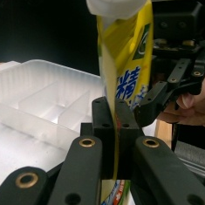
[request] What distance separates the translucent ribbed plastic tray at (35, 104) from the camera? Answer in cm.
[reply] 35.0cm
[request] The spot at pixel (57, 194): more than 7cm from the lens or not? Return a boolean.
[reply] false
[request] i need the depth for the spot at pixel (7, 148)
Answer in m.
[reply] 0.290m
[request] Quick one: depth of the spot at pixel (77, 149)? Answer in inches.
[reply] 2.6in
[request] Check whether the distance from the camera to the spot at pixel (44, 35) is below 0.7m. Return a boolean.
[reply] false
